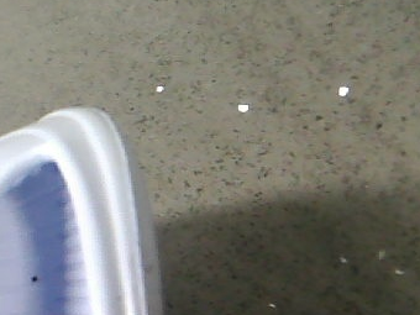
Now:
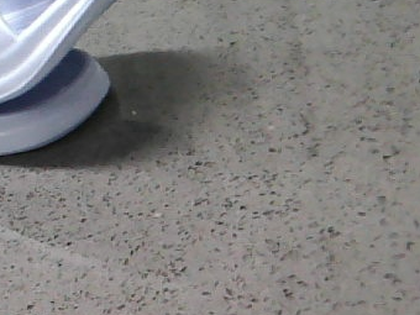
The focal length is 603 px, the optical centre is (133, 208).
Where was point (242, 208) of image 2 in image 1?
out of view
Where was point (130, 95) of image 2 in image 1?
hidden
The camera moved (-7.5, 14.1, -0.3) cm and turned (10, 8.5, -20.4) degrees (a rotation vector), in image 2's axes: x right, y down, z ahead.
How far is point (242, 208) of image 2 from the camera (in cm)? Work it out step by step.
Same point in image 1: out of view, so can't triangulate
Depth by eye ≈ 23.5 cm
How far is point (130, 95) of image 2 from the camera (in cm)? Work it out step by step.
Same point in image 1: hidden, so can't triangulate
Depth by eye ≈ 33.0 cm
